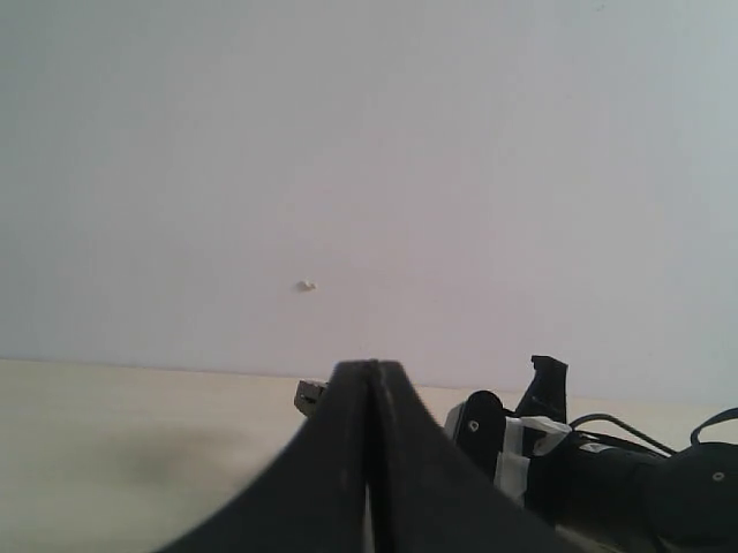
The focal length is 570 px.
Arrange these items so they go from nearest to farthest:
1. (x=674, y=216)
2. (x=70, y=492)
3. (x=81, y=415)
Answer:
(x=70, y=492), (x=81, y=415), (x=674, y=216)

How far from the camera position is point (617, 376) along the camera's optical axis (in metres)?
0.86

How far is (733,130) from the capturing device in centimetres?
78.7

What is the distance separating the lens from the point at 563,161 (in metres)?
0.75

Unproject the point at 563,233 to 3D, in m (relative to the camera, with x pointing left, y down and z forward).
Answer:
(-0.268, -0.024, 0.776)

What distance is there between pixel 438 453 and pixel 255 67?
617 mm

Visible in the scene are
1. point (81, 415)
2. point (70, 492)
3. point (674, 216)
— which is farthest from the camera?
point (674, 216)

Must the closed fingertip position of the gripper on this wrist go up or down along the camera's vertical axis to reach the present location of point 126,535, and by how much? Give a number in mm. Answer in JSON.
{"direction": "down", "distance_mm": 184}

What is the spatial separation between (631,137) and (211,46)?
1.778 ft

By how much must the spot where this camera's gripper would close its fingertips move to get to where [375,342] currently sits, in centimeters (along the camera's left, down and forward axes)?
(-1.0, 9.1, 64.0)

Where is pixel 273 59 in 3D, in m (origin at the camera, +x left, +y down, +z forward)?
(0.104, -0.215, 0.638)

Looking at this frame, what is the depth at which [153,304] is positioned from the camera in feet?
2.24

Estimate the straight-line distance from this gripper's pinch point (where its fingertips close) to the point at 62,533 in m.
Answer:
0.42

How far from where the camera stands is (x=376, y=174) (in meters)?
0.70

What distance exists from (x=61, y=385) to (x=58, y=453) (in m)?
0.13

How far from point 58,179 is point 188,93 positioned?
0.17 metres

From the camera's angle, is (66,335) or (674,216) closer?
(66,335)

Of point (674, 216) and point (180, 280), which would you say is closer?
point (180, 280)

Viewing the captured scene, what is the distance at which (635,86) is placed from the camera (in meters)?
0.74

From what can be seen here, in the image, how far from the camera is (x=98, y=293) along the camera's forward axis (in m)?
0.67

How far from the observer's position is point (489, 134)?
2.349ft

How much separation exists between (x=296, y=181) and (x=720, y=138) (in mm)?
582

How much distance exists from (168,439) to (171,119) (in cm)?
34.0

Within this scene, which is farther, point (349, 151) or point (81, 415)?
point (349, 151)

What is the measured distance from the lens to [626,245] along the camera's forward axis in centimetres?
80.2

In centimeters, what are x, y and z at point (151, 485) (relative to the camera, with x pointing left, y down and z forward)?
(18.6, 20.3, 49.4)

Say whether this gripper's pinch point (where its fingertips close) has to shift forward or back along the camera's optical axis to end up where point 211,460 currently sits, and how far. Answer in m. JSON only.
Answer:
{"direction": "forward", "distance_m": 0.424}
